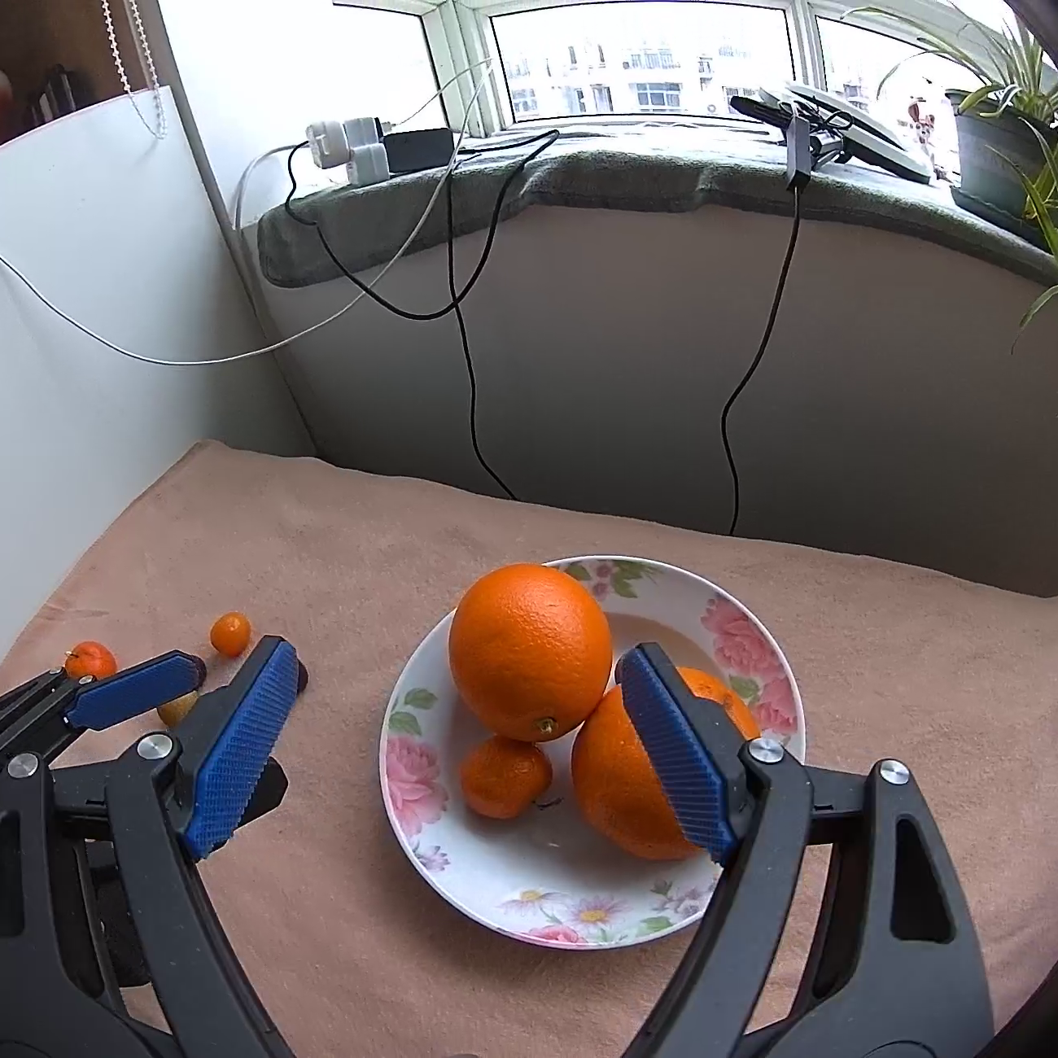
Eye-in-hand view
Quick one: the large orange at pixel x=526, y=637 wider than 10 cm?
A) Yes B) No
B
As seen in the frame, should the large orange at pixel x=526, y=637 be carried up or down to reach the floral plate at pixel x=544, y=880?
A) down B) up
A
